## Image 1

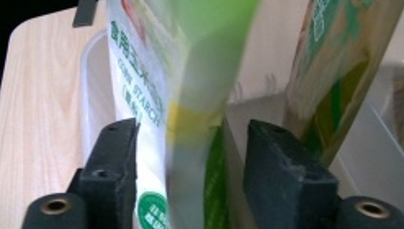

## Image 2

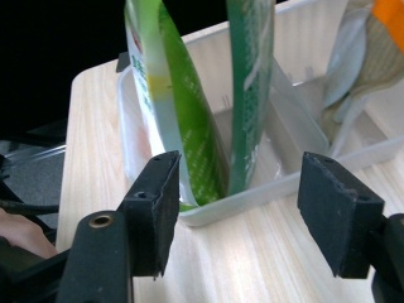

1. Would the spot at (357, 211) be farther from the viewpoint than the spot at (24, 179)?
No
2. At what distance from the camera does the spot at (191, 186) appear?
199 mm
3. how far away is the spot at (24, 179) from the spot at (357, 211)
1407 mm
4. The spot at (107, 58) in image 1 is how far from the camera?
212 mm
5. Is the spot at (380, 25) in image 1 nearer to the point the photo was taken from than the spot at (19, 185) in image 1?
Yes
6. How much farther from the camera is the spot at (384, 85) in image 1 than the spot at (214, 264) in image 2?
46 mm
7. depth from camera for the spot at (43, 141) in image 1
277 mm
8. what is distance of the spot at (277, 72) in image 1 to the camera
267 mm
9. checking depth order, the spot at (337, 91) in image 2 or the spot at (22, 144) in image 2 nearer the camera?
The spot at (337, 91) in image 2
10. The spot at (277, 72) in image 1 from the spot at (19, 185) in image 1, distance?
211 mm
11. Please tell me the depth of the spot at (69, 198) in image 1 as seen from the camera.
67 mm
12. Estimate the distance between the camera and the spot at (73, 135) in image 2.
360 mm
